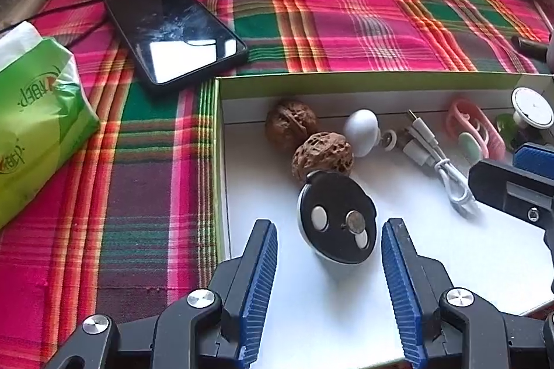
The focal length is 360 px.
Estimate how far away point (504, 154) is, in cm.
20.3
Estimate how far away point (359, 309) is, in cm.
14.4
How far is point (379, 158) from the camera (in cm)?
20.1
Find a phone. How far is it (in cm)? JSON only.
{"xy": [177, 39], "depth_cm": 23.9}
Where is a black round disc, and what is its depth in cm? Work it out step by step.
Location: (338, 223)
Endpoints: (337, 171), (337, 262)
Span in pixels = 262 - 171 = 91 px
Physical span: about 3.9 cm
Distance from the camera = focal length * physical span / span in pixels = 360 * 3.9 / 91 = 15.4 cm
